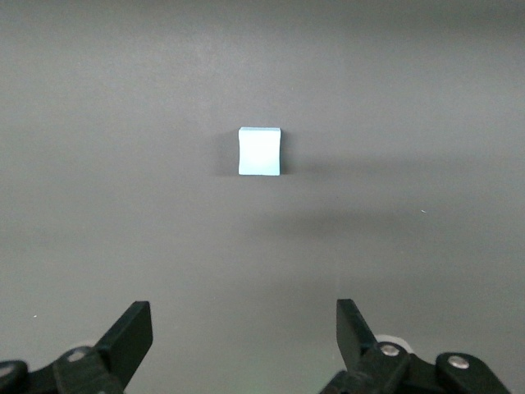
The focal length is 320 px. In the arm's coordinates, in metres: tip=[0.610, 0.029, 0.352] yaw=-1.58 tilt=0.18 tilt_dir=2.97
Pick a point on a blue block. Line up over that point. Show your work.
Blue block: at (260, 150)
Spot straight below the gripper: (265, 180)
Gap right in the image ≈ -0.004 m
Gap up in the image ≈ 0.054 m
Image right, in the arm's axes = (cos(yaw), sin(yaw)) = (cos(-1.58), sin(-1.58)) = (-0.009, -1.000)
Image up, in the arm's axes = (-sin(yaw), cos(yaw)) = (1.000, -0.009)
Move = gap right × image right + gap up × image up = -0.004 × (-0.009, -1.000) + 0.054 × (1.000, -0.009) = (0.054, 0.004) m
New position = tip + move = (0.610, 0.029) + (0.054, 0.004) = (0.664, 0.033) m
Distance to move = √(0.054² + 0.004²) = 0.054 m
Lined up before moving (within 0.02 m)? 0.054 ≥ 0.02, so no
